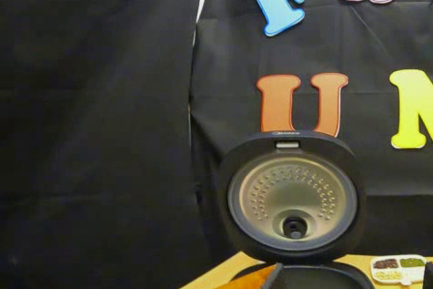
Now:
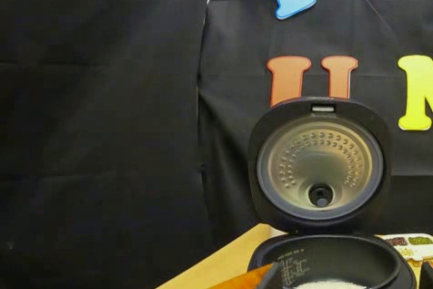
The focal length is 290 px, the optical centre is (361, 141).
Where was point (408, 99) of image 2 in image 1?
[401, 116]
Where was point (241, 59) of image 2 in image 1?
[232, 79]
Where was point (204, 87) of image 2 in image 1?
[195, 109]
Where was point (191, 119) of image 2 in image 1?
[184, 140]
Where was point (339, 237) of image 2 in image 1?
[314, 268]
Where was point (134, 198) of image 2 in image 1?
[130, 218]
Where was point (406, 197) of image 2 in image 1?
[399, 218]
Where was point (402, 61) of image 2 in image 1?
[394, 76]
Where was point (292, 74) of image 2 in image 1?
[282, 93]
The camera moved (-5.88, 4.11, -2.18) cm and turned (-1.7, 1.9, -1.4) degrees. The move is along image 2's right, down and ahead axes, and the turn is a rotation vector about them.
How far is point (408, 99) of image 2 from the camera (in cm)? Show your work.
In image 1: (401, 116)
Lens distortion: too large to triangulate
Depth ≈ 99.9 cm
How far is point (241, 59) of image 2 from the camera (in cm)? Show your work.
In image 1: (232, 79)
Lens distortion: too large to triangulate
Depth ≈ 97.2 cm
